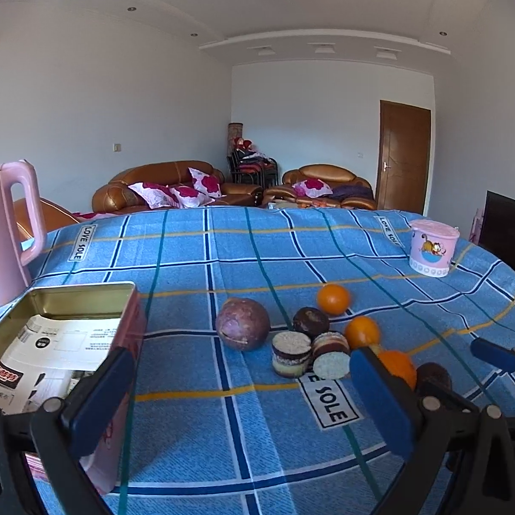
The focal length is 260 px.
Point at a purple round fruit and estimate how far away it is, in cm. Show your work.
Pixel: (242, 324)
Endpoints: (218, 312), (267, 336)
Apparent size = sqrt((267 - 218)^2 + (336 - 312)^2) = 55 px
True size: about 4.8 cm
Depth = focal length * true size / apparent size = 260 * 4.8 / 55 = 22.7 cm
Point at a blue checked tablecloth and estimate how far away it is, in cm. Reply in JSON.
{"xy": [249, 247], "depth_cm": 42.6}
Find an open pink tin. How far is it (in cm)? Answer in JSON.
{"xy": [36, 350], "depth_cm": 20.4}
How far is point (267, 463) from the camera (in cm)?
13.2
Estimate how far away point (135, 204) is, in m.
2.20
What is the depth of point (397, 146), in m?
3.24
